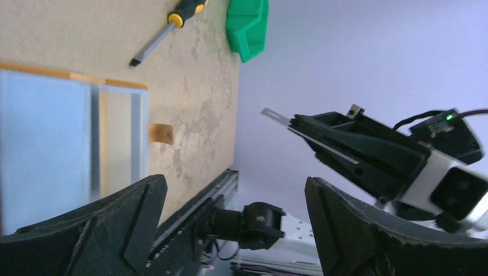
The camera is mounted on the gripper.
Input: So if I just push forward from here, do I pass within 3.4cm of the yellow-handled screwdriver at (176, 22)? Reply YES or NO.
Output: NO.
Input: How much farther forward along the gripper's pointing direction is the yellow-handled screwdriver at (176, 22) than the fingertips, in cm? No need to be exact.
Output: 23
